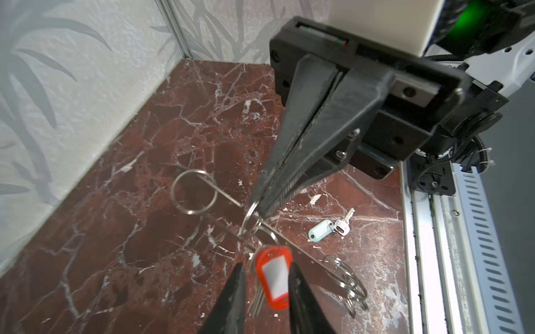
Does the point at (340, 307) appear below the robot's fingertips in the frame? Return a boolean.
True.
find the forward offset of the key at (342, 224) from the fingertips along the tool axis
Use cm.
Roughly 19.3 centimeters.
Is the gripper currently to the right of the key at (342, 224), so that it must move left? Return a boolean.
False
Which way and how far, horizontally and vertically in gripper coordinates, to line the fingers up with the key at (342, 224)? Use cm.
13.9 centimeters right and 14.9 centimeters down.
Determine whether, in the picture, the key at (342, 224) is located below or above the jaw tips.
Above.
